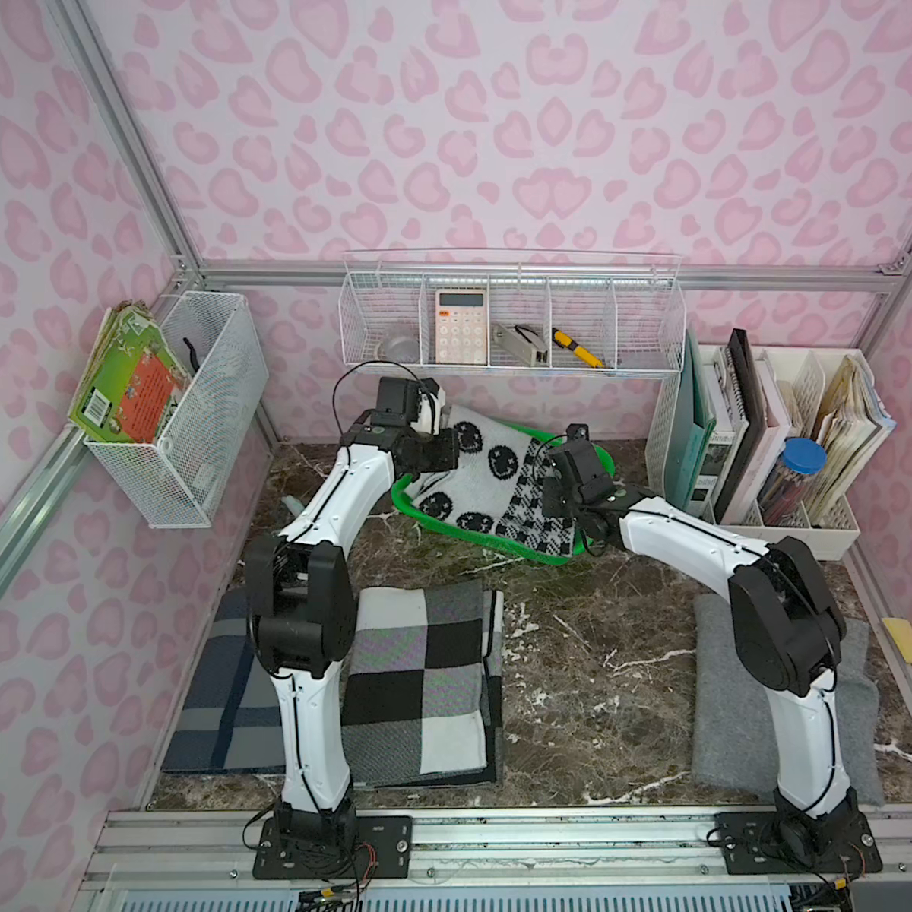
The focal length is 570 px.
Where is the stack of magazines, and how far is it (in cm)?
(853, 419), 88.8 cm
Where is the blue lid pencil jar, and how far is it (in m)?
(783, 501), 0.981 m
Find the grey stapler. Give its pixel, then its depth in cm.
(533, 350), 91.3 cm
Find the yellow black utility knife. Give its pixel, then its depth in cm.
(585, 356), 99.2 cm
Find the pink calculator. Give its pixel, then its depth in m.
(461, 313), 0.964 m
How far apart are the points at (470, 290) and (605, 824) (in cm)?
83.8
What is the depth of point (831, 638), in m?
0.560
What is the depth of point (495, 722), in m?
0.843
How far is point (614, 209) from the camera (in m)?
0.908
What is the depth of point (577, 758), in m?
0.824
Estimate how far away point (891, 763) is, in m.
0.816
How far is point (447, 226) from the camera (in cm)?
92.9
